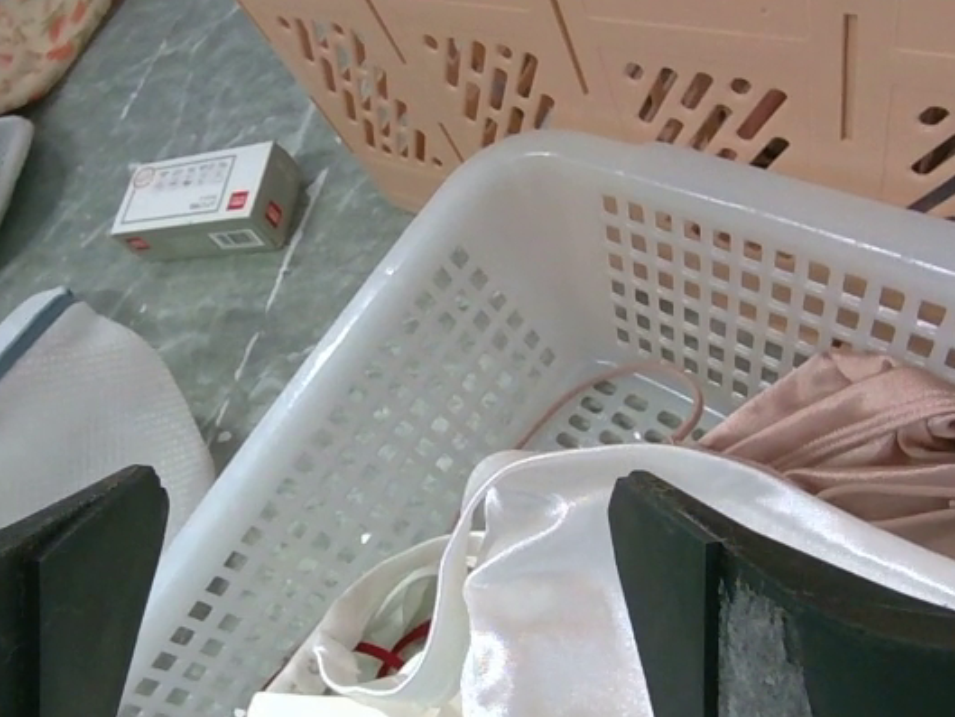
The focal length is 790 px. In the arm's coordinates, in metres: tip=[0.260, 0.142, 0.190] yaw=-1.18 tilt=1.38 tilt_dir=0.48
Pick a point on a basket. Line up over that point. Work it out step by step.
Basket: pixel (596, 255)
Spot straight below the gripper: (499, 569)
Error right in the image ≈ 0.027 m
Error up in the image ≈ 0.127 m
Image right, in the arm's axes = (cos(yaw), sin(yaw)) = (cos(-1.18), sin(-1.18)) = (0.381, -0.925)
Image up, in the arm's axes = (-sin(yaw), cos(yaw)) = (0.925, 0.381)
Move = error right · image right + error up · image up = 0.027 · (0.381, -0.925) + 0.127 · (0.925, 0.381) = (0.128, 0.023) m
Goal = tip + move = (0.260, 0.142) + (0.128, 0.023) = (0.388, 0.165) m
Distance to move = √(0.128² + 0.023²) = 0.130 m
Already lined up (within 0.02 m)? 0.130 ≥ 0.02, so no
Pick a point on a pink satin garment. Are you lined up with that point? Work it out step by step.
Pink satin garment: pixel (862, 427)
Spot straight below the gripper: (499, 569)
Error right in the image ≈ 0.097 m
Error up in the image ≈ 0.047 m
Image right, in the arm's axes = (cos(yaw), sin(yaw)) = (cos(-1.18), sin(-1.18)) = (0.381, -0.925)
Image up, in the arm's axes = (-sin(yaw), cos(yaw)) = (0.925, 0.381)
Move = error right · image right + error up · image up = 0.097 · (0.381, -0.925) + 0.047 · (0.925, 0.381) = (0.080, -0.072) m
Goal = tip + move = (0.260, 0.142) + (0.080, -0.072) = (0.340, 0.070) m
Distance to move = √(0.080² + (-0.072)²) = 0.108 m
Lined up (within 0.02 m)? 0.108 ≥ 0.02, so no
